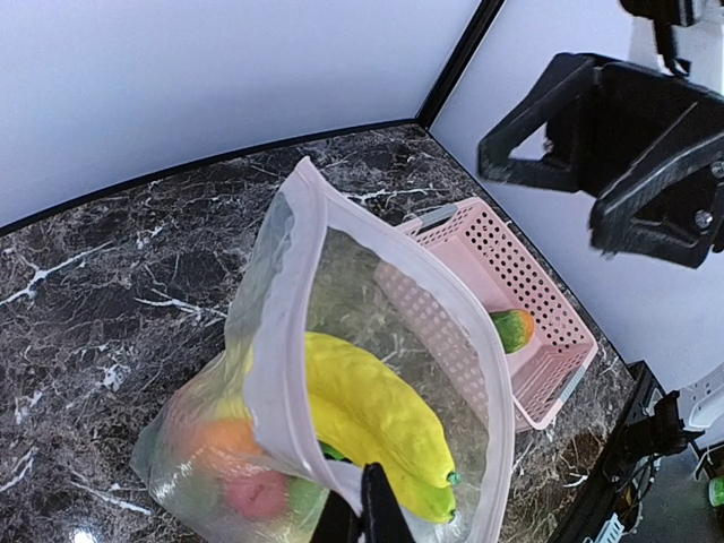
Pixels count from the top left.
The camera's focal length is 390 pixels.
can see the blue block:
No.
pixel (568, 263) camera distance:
28.2 inches.
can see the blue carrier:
No.
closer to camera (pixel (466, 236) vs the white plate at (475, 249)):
White plate not found.
